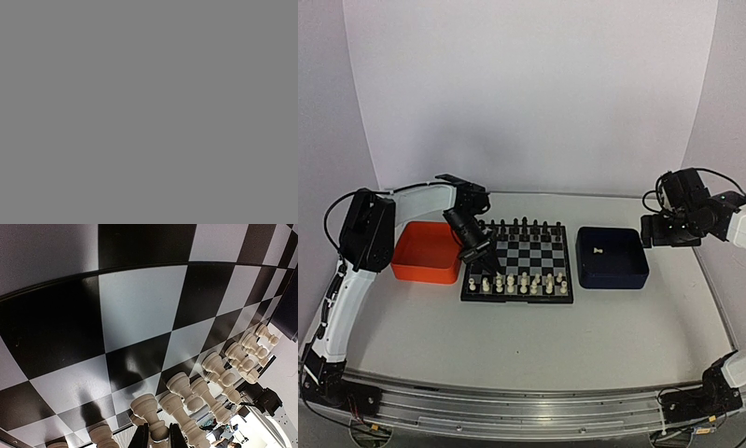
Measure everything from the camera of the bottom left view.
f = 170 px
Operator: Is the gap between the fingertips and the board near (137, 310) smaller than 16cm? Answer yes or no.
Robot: yes
